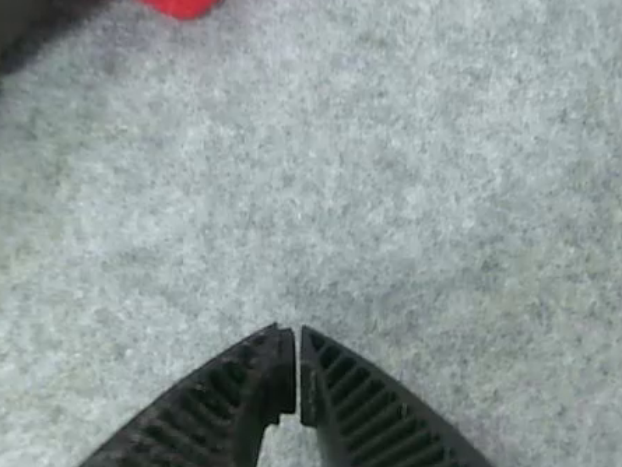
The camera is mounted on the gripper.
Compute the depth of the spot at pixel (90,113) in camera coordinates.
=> 5.5 inches
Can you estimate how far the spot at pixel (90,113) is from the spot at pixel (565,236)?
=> 4.2 inches
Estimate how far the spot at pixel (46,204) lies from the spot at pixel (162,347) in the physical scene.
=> 1.5 inches
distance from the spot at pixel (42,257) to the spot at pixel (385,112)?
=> 3.1 inches
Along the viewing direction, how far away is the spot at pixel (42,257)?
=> 5.4 inches
